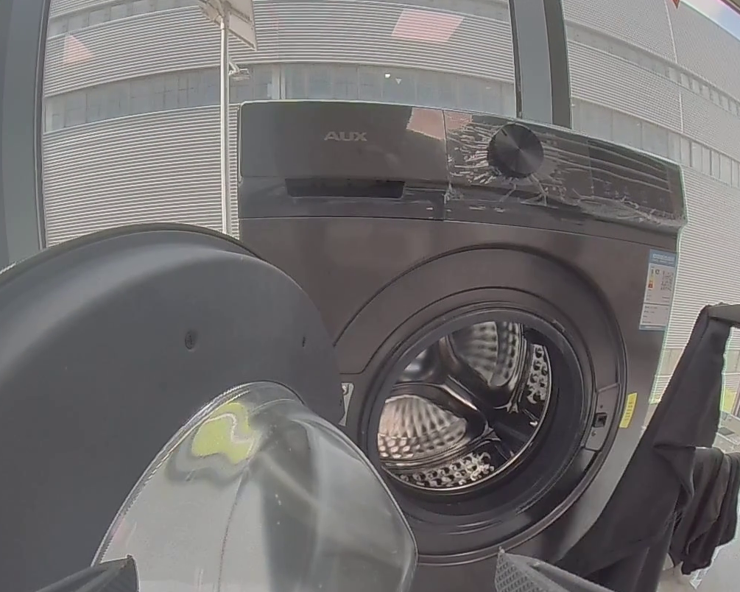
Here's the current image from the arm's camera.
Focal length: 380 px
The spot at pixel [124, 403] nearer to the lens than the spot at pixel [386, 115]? yes
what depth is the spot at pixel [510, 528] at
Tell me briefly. Somewhere near 514 millimeters.
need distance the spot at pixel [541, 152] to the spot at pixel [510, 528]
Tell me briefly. It's about 524 millimeters.
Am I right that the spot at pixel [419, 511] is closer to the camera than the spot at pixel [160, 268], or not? no
